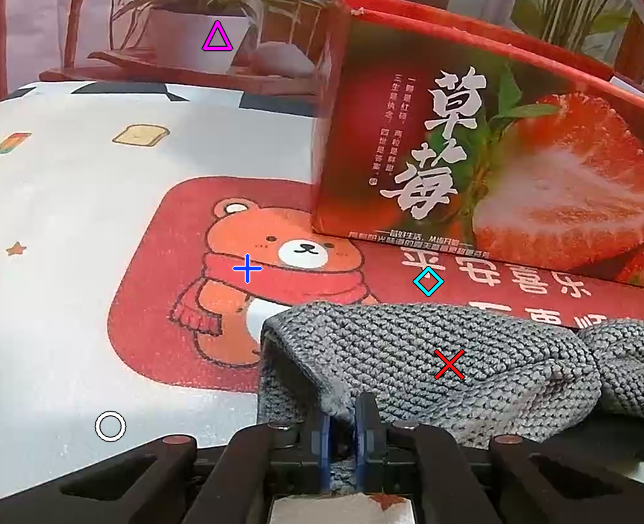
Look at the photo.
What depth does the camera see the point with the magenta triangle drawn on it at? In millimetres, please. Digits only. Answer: 584
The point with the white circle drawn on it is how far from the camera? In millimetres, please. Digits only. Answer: 152
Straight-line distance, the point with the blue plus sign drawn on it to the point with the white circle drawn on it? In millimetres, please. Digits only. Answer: 110
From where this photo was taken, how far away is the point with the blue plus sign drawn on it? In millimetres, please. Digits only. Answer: 239
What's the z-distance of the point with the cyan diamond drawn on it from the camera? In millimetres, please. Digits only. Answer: 256
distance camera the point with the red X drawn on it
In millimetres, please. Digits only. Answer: 153
